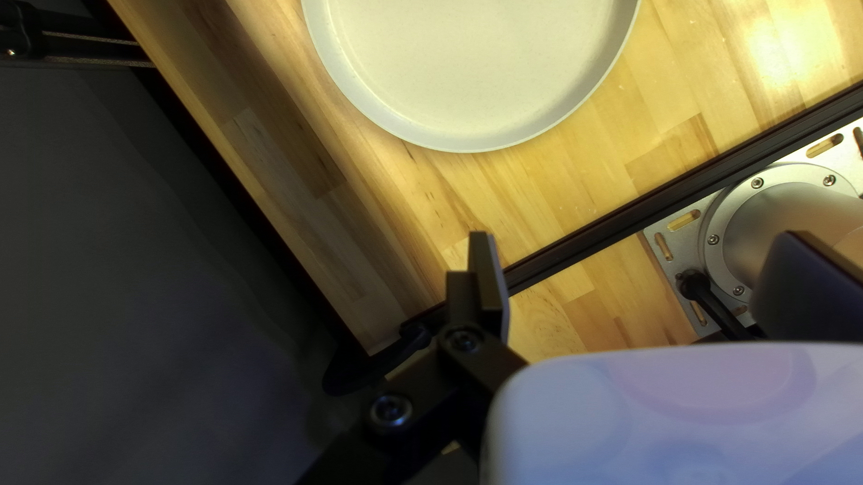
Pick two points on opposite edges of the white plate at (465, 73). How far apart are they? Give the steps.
Actual size ≈ 21.3 cm
Edge pixels: (331, 76), (605, 76)
Size in pixels = 605 − 331 = 274 px
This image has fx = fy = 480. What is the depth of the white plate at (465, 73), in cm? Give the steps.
Distance = focal length × actual size / size in pixels = 480 × 21.3 / 274 = 37.3 cm
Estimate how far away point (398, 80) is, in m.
0.387
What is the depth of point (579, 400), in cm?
7.1
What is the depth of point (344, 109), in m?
0.402
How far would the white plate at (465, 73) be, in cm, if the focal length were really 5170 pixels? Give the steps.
Distance = focal length × actual size / size in pixels = 5170 × 21.3 / 274 = 401.9 cm
